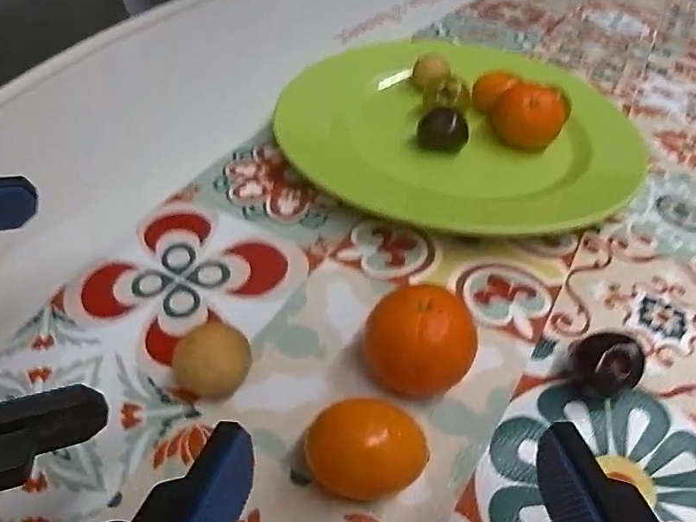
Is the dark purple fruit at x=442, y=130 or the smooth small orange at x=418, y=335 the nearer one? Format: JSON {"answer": "smooth small orange"}
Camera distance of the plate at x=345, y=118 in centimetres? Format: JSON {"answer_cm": 31.2}
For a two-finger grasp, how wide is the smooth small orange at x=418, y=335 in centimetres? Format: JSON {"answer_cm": 3.9}
